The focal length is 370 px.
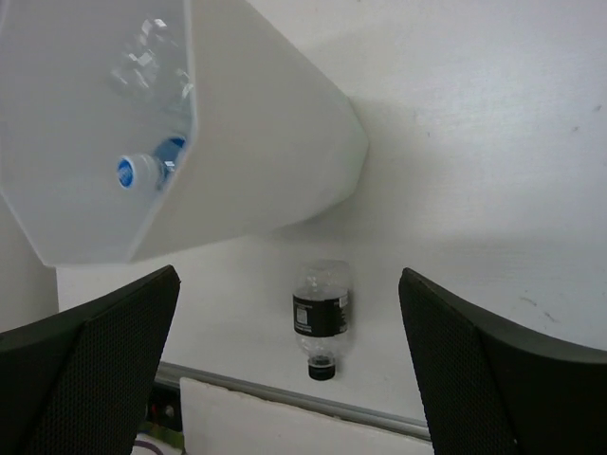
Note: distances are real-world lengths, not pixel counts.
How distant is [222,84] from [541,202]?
308 mm

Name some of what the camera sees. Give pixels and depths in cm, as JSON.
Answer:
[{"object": "bin wall", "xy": [257, 142], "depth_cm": 22.0}]

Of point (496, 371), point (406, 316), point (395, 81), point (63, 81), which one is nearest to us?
point (496, 371)

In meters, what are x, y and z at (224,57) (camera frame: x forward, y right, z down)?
(0.185, -0.040, -0.088)

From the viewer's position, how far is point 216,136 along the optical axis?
0.184 metres

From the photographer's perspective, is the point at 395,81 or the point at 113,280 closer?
the point at 395,81

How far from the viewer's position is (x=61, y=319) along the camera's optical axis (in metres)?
0.092

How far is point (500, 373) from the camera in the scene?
7.3cm

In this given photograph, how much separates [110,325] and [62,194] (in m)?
0.236

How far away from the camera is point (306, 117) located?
0.270 meters

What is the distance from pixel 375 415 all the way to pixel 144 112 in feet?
1.365

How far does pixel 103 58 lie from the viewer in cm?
30.4

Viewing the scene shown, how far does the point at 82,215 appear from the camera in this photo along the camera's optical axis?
11.09 inches

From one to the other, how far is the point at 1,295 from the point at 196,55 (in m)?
0.837

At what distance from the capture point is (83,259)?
234 mm

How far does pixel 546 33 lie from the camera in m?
0.331

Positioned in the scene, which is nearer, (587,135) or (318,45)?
(587,135)

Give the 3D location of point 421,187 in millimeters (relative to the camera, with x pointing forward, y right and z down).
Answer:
(395, 125, -49)
